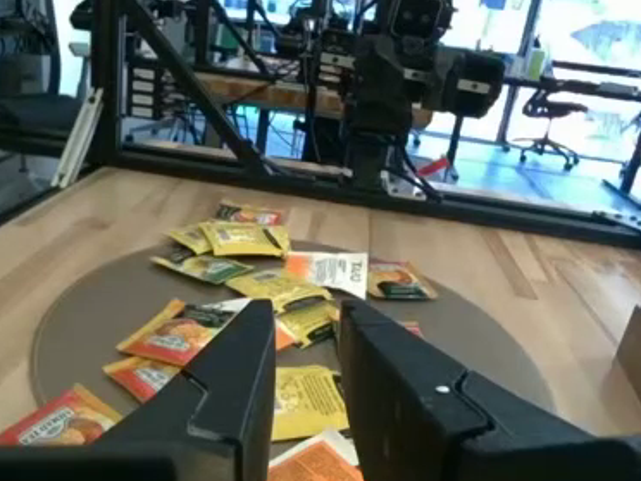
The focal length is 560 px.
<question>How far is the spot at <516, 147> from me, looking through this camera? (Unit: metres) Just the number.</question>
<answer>4.554</answer>
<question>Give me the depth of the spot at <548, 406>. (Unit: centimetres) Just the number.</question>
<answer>40.7</answer>
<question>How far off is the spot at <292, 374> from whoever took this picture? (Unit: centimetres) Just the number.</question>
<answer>37.7</answer>
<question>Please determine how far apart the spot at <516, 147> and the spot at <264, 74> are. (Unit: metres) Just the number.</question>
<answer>3.256</answer>
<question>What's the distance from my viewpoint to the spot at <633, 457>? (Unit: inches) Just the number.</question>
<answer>1.5</answer>
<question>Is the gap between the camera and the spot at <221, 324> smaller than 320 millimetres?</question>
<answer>no</answer>
